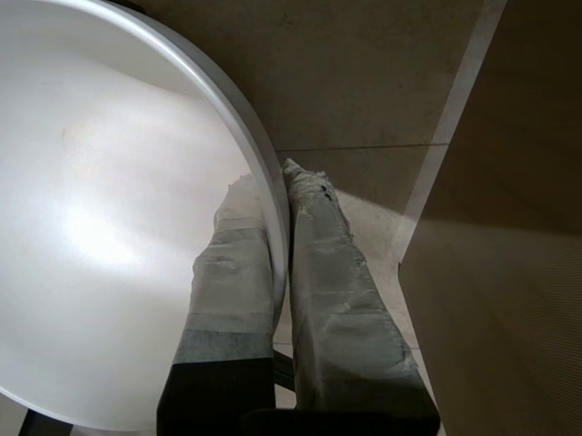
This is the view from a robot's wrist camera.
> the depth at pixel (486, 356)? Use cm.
36.2
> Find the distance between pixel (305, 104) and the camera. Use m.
0.639
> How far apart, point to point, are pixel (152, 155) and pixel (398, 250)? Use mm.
591
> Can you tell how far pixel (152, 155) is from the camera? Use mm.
145
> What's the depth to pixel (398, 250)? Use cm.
69.6
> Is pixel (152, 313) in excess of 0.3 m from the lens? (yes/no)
No.
